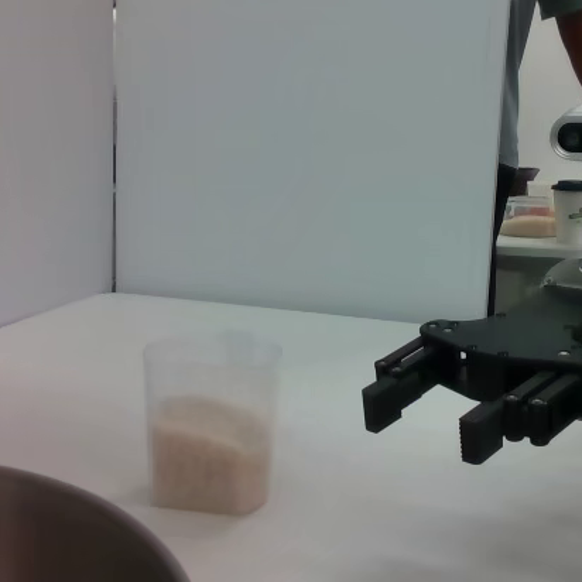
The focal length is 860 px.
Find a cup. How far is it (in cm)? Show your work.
Location: (211, 384)
Edges: (147, 423), (273, 423)
Apparent span = 273 - 147 = 126 px
Physical span ≈ 6.2 cm
Distance from the camera = focal length · physical span / apparent span = 860 · 6.2 / 126 = 42.3 cm
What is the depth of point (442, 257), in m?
0.807
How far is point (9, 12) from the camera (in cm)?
73.1
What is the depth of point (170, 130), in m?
0.883
